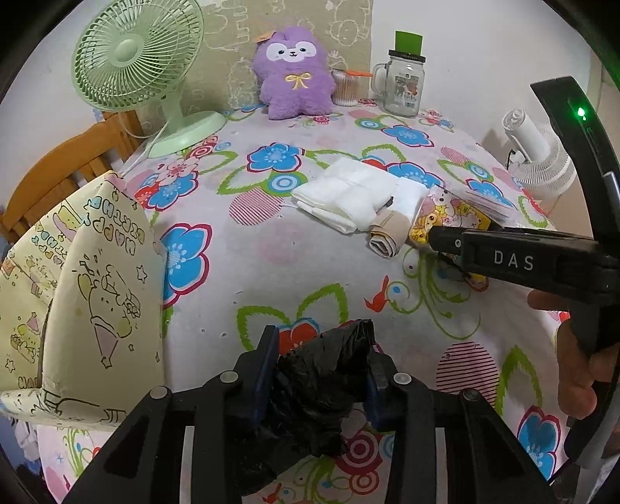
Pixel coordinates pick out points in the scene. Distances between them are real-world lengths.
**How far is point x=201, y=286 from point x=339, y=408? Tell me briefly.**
They're about 5.2 inches apart.

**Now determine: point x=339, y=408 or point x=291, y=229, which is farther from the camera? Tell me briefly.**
Probably point x=291, y=229.

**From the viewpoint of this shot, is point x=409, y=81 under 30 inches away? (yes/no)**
yes

